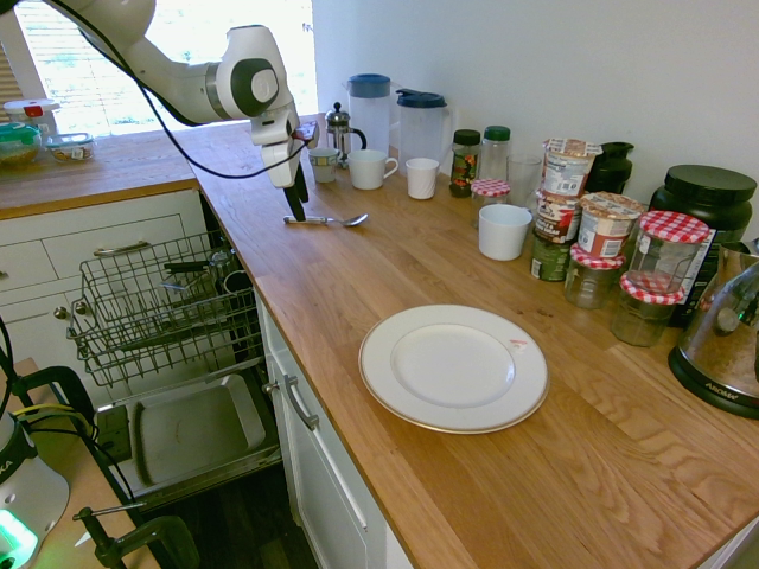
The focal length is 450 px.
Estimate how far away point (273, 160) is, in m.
0.80
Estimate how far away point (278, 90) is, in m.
0.76
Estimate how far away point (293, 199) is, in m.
0.89
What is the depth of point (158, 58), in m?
0.69
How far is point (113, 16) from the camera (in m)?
0.51
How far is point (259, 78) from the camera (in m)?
0.72
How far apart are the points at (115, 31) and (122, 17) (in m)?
0.02
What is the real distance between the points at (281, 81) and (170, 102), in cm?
18.7
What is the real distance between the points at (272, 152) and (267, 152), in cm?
0.9
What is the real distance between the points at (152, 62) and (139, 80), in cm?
3.3
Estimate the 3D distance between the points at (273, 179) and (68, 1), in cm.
38.1
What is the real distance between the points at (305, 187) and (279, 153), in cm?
18.5
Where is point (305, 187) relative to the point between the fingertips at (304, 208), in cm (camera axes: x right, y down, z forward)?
0.0, -4.6, 1.5
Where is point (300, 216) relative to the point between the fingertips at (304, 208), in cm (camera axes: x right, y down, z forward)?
0.0, 2.4, -4.3
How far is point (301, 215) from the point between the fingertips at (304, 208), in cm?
5.0
